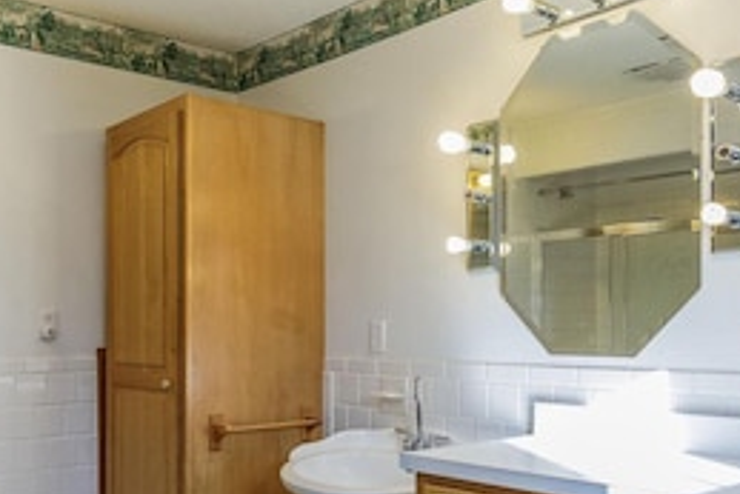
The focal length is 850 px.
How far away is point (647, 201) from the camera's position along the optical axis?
2.30 m

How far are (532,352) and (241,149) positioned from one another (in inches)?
47.8

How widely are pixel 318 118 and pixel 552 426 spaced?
1.51 m

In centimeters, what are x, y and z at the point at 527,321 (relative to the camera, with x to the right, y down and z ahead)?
(46, 23, 253)

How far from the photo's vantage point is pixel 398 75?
299cm

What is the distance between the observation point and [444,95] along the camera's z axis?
2835 mm

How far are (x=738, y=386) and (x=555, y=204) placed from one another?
0.74 metres

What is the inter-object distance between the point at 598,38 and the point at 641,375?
924 millimetres

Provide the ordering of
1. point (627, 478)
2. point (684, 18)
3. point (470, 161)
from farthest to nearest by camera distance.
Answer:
point (470, 161) → point (684, 18) → point (627, 478)

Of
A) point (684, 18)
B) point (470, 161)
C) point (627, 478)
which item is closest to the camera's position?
point (627, 478)

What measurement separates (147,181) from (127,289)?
0.40m

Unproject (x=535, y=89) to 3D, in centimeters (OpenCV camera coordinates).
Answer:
(48, -45, 259)

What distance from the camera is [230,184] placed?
2913 millimetres

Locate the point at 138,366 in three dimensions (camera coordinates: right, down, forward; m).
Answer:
(-0.83, 0.43, 2.95)

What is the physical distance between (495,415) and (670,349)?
1.94 ft

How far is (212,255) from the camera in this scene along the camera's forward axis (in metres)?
2.83

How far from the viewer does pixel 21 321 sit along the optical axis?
298cm

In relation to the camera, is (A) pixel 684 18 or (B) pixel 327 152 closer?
(A) pixel 684 18

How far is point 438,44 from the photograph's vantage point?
2863 mm

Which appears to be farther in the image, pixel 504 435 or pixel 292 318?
pixel 292 318

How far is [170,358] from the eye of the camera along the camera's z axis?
280 centimetres

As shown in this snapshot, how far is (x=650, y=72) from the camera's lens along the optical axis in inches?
90.8
